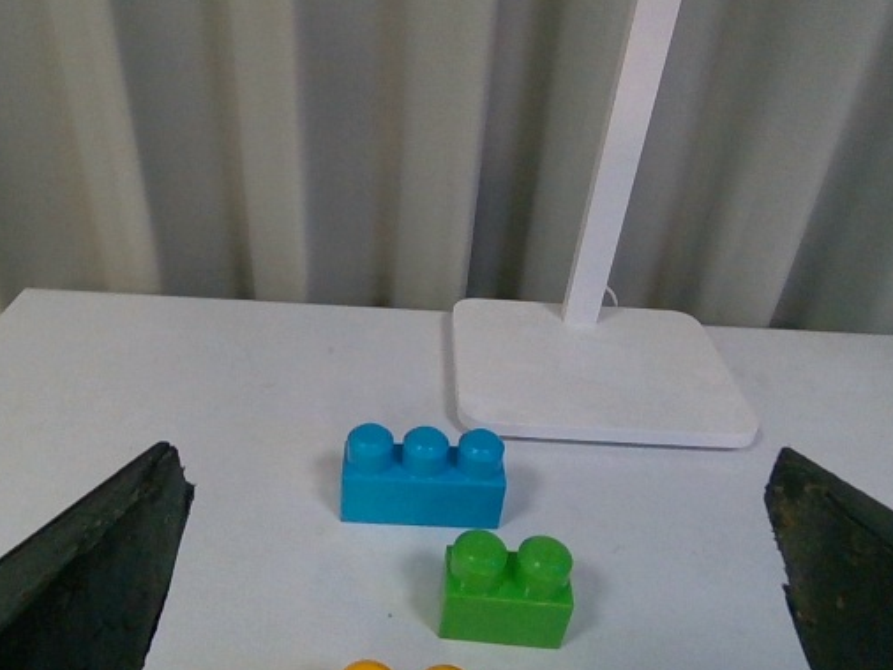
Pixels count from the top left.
Query: After a quarter turn clockwise of the image, which of the blue brick at (413, 482) or the green brick at (503, 596) lies closer to the right edge?
Result: the blue brick
Query: Treated as a south-up map, would the blue brick at (413, 482) lie to the north of the green brick at (503, 596)?
Result: no
